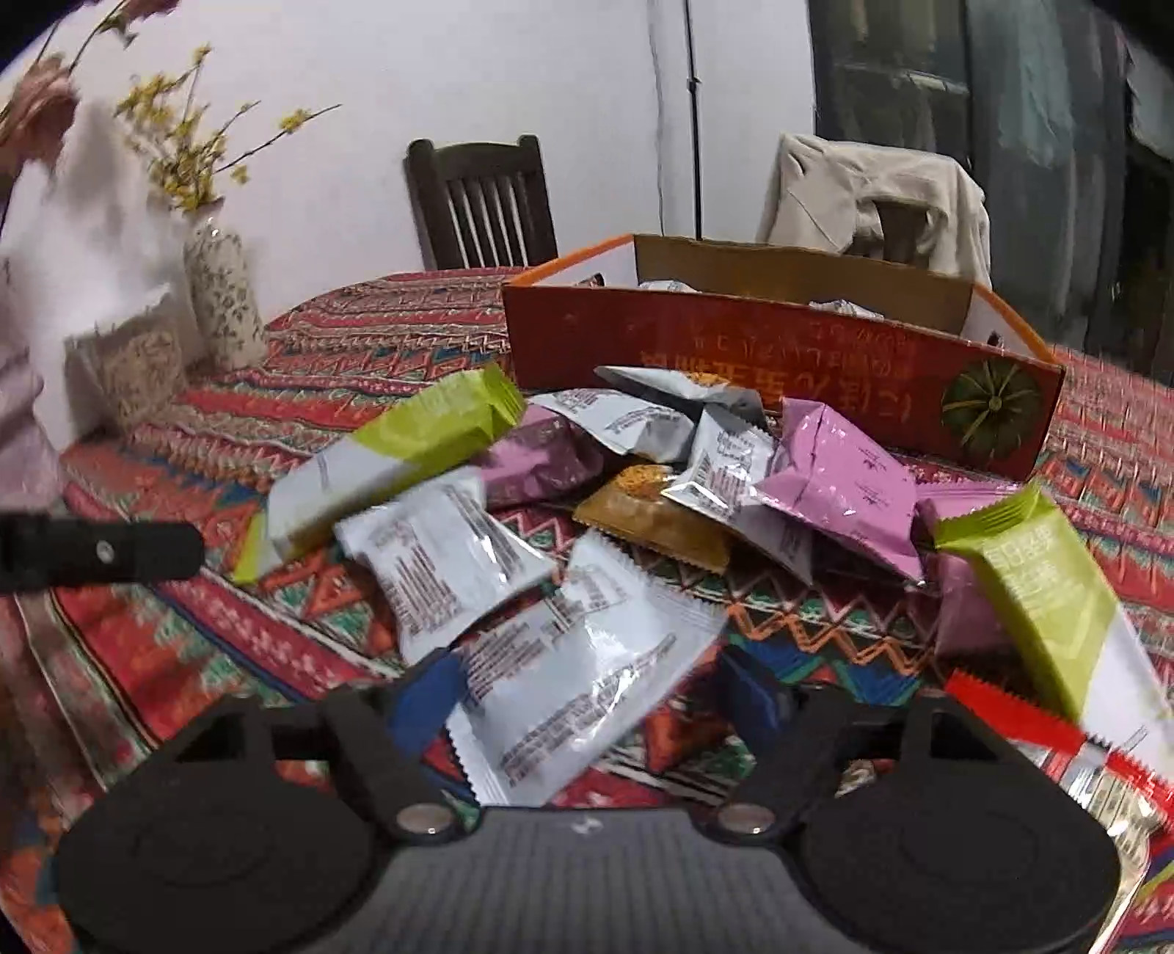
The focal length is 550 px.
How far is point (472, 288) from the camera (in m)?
0.61
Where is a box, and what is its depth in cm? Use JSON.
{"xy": [955, 379], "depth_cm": 21.7}
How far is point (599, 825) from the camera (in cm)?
5.6
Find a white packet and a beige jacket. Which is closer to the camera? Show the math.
White packet: at (564, 677), depth: about 12.9 cm
Beige jacket: at (825, 190), depth: about 92.9 cm
Depths: 12.9 < 92.9
Answer: white packet
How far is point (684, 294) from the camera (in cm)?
25.8
